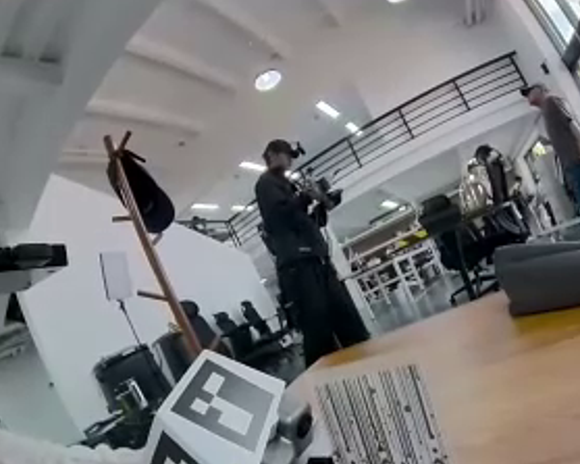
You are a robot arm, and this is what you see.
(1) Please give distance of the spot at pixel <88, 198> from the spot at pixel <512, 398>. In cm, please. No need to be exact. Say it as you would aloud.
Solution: four hundred thirty centimetres
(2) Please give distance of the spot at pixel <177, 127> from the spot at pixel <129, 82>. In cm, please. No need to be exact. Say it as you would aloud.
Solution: one hundred twenty-three centimetres
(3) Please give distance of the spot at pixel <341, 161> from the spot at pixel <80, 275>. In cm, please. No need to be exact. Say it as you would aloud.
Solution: four hundred ninety-eight centimetres
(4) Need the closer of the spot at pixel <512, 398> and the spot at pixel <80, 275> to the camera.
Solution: the spot at pixel <512, 398>
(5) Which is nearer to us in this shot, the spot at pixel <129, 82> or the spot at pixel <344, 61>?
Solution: the spot at pixel <129, 82>
